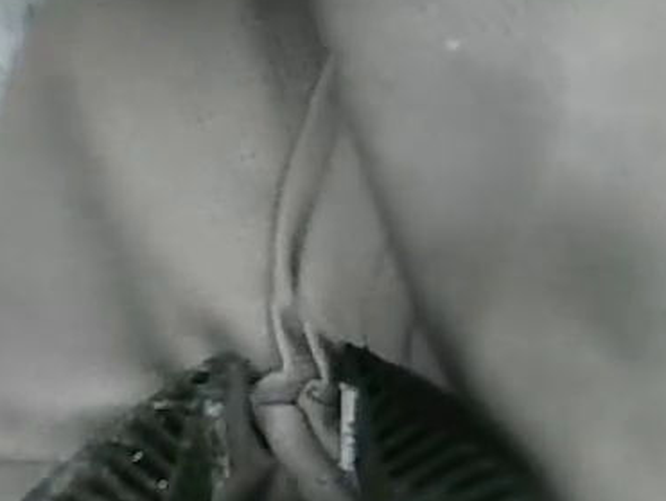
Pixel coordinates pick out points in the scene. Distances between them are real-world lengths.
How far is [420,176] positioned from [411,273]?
15 millimetres

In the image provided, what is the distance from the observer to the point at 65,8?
0.101m

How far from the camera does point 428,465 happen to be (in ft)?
0.332

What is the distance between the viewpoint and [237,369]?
11.7 centimetres

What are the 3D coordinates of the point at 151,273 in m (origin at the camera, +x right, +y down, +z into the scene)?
(-0.025, 0.003, 0.112)

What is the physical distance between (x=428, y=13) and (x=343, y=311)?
43mm

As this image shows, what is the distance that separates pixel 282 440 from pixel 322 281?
0.025m

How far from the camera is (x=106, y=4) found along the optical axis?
101 mm

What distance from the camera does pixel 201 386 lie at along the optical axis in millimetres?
113

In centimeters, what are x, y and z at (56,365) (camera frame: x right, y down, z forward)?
(-3.9, 1.6, 11.4)

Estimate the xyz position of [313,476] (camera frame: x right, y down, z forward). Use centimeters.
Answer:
(-0.3, 3.4, 12.3)

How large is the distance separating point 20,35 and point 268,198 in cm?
3.7

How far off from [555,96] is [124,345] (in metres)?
0.068

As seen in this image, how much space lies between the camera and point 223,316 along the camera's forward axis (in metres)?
0.115

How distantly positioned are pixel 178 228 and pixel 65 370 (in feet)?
0.088

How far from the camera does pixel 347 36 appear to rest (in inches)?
4.12

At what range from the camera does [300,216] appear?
113 mm

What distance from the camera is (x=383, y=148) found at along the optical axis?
0.110 m
